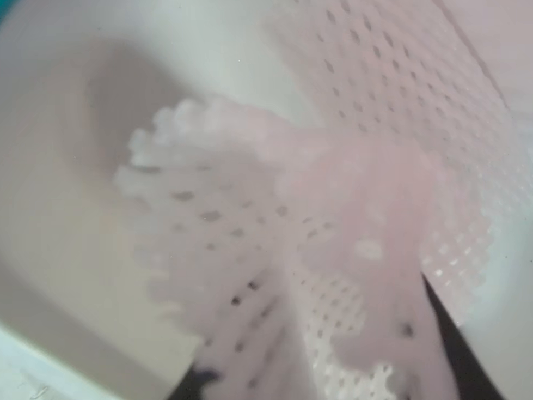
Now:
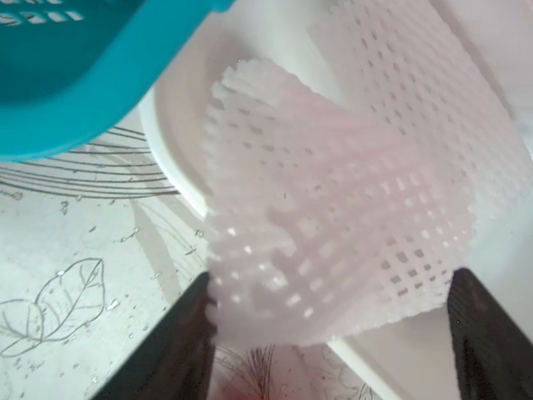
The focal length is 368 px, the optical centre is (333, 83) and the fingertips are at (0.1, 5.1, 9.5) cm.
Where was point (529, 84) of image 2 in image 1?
out of view
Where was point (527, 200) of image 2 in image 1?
[525, 216]
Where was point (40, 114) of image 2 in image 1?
out of view
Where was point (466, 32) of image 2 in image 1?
[459, 23]
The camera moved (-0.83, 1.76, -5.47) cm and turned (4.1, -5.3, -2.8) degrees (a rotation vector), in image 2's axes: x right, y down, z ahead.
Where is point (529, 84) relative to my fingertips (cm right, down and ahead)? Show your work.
Same point in image 1: out of view, so can't triangulate
Estimated depth: about 20.1 cm
Right of the camera = (x - centre x) * depth / focal length = (529 - 333) * 20.1 / 368 = 10.7 cm
Down from the camera = (y - centre y) * depth / focal length = (84 - 83) * 20.1 / 368 = 0.1 cm
From the fingertips = (right, down, depth) - fingertips = (10.7, 0.1, 20.1) - (0.1, 5.1, 9.5) = (10.6, -5.0, 10.6) cm
Between the fingers? no
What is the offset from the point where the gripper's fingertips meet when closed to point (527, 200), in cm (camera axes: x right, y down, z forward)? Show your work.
Same point in image 1: (525, 216)
Lens distortion: small
Corrected for the turn = (525, 216) rotated by (-4.1, 5.3, 2.8) degrees = (569, 266)
Shift in y = 266 - 200 = 66 px
Pixels from centre = 266 - 83 = 183 px
Depth = (focal length * move down - pixels from centre * move ahead) / shift = (368 * 1.76 - 183 * (-5.47)) / 66 = (647.68 - (-1001.01)) / 66 = 1648.69 / 66 = 25.0 cm
Right of the camera: about 13.2 cm
Down from the camera: about 7.4 cm
From the fingertips = (right, down, depth) - fingertips = (13.2, 7.4, 25.0) - (0.1, 5.1, 9.5) = (13.1, 2.3, 15.5) cm
Between the fingers? no
